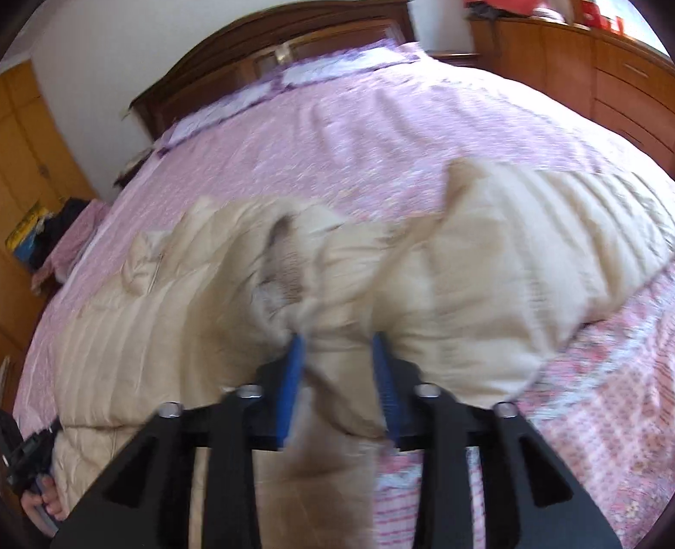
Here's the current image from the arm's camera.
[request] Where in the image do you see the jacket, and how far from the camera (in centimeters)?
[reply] (532, 252), 11.9cm
